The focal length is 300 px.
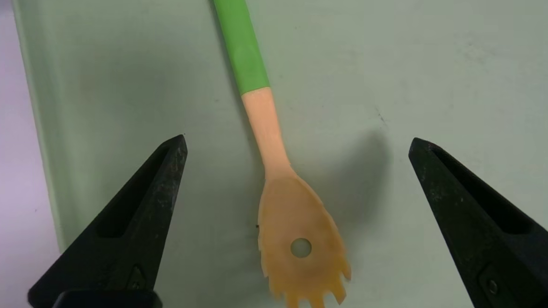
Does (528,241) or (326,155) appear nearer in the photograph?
(528,241)

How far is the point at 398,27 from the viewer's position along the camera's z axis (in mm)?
147

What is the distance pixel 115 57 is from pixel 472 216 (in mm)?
164

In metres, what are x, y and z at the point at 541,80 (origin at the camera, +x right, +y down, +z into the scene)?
(0.129, -0.035, 0.144)

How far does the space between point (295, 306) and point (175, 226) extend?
0.07m

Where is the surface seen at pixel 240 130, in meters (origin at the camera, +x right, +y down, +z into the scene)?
(-0.016, -0.011, 0.146)

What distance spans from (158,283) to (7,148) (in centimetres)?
10.4

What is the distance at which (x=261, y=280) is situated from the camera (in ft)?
0.47

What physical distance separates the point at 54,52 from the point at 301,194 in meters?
0.14

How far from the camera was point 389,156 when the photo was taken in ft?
0.47

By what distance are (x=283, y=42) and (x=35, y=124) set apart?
0.13m

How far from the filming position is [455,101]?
0.14 metres

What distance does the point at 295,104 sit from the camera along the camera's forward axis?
14.6 cm

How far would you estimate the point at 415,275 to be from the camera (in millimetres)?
141

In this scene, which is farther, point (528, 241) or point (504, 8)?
point (504, 8)

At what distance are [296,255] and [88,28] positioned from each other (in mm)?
151

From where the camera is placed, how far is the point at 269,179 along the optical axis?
0.13 metres

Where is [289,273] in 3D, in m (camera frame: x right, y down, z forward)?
(0.007, 0.052, 0.131)

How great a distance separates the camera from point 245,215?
0.14m

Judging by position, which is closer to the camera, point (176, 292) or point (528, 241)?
point (528, 241)

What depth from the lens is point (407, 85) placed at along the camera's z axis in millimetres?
146
